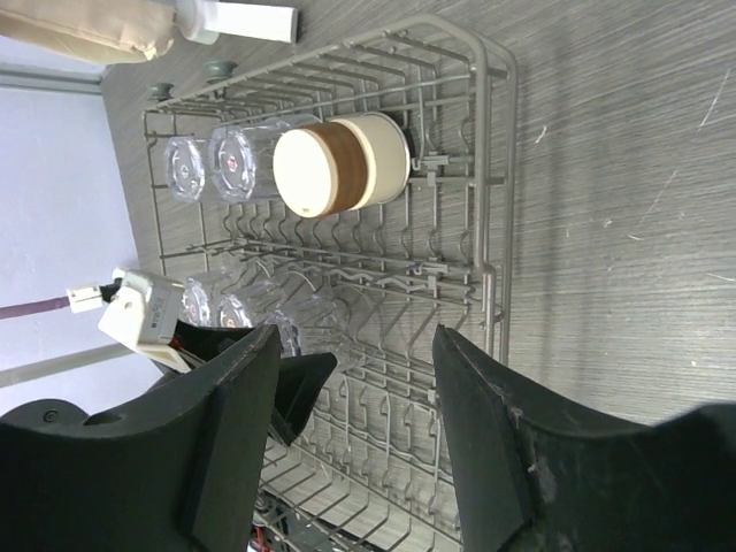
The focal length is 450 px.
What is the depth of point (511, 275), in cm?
33.4
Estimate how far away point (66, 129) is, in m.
0.82
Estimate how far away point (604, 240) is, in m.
0.28
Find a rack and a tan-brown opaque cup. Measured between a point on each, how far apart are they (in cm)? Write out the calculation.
Rack: pixel (415, 263), depth ≈ 38.1 cm
Tan-brown opaque cup: pixel (320, 167), depth ≈ 31.4 cm
Gap in the image plane ≈ 9.8 cm
Depth gap = 38.1 − 31.4 = 6.7 cm
Straight-line distance = √(gap in the image plane² + depth gap²) = √(9.8² + 6.7²) = 11.9 cm
